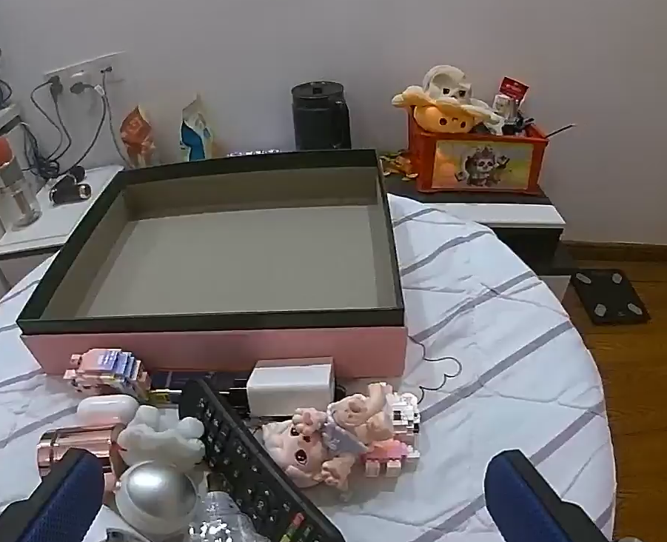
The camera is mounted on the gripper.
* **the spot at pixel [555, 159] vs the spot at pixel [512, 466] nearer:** the spot at pixel [512, 466]
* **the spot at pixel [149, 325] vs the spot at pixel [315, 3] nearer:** the spot at pixel [149, 325]
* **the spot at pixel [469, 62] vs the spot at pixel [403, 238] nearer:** the spot at pixel [403, 238]
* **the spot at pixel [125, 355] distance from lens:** 27.5 cm
